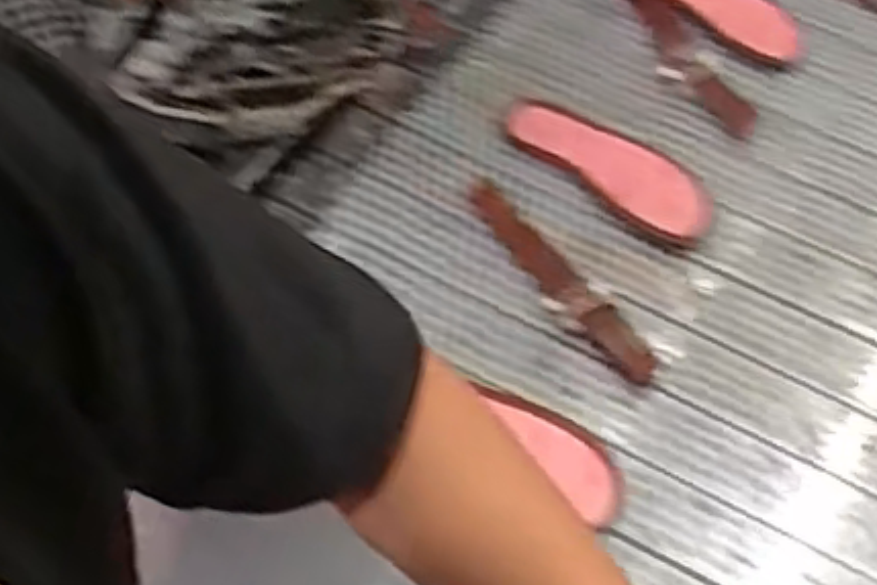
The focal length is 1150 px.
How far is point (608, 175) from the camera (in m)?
1.056
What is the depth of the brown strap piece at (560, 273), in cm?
100.3
